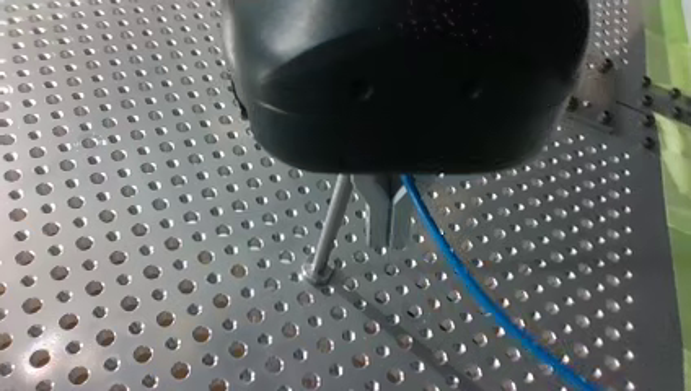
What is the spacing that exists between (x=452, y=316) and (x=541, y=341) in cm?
5.5

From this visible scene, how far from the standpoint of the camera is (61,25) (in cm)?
35.9

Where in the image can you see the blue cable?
[479,295]

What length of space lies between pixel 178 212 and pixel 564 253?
250 millimetres

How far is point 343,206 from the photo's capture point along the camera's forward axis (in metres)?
0.235

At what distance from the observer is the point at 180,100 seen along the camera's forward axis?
1.120 ft

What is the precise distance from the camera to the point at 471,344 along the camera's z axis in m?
0.281

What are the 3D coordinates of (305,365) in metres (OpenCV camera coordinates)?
(-0.023, 0.080, 0.255)

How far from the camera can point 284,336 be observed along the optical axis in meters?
0.261

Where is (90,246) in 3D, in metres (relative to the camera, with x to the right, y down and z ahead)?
(-0.143, 0.020, 0.272)

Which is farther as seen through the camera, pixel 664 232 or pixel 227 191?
pixel 664 232

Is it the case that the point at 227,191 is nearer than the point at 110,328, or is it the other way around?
the point at 110,328

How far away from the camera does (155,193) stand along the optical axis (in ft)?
0.968

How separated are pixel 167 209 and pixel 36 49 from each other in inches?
6.38

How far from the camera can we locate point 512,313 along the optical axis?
298 mm

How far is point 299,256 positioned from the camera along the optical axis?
291mm

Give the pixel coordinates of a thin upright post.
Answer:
(331, 227)

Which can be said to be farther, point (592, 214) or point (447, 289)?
point (592, 214)
